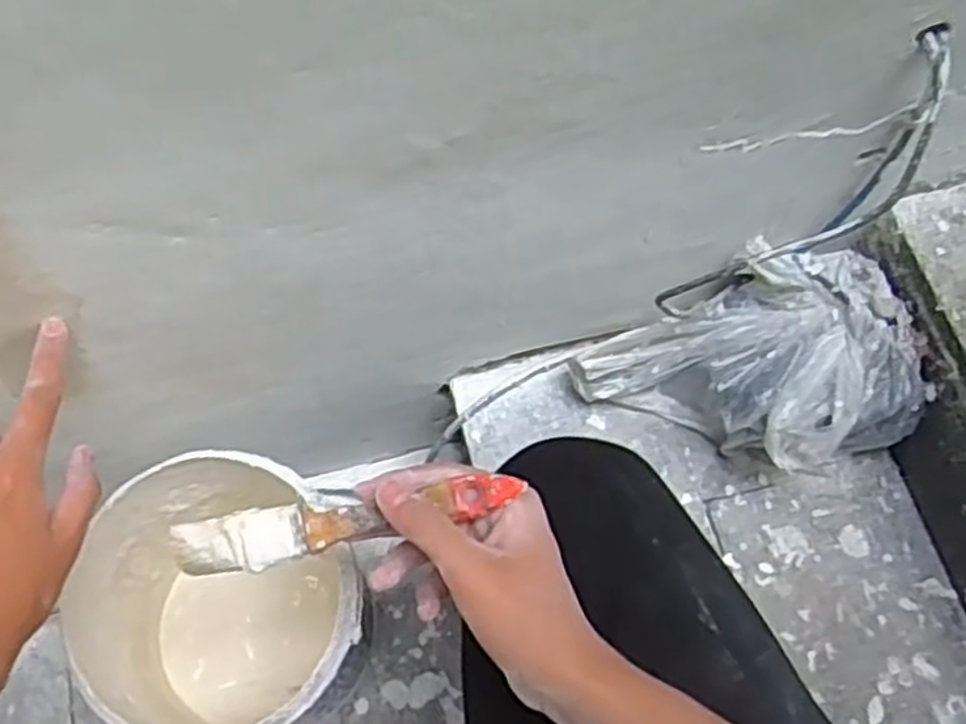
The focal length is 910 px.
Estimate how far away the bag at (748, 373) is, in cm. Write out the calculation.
Edges: (579, 398), (901, 300)
Real size ≈ 23.3 cm
Apparent size = √((901 − 579)² + (398 − 300)²) = 337 px
Depth = focal length × real size ÷ apparent size = 910 × 23.3 ÷ 337 = 62.9 cm
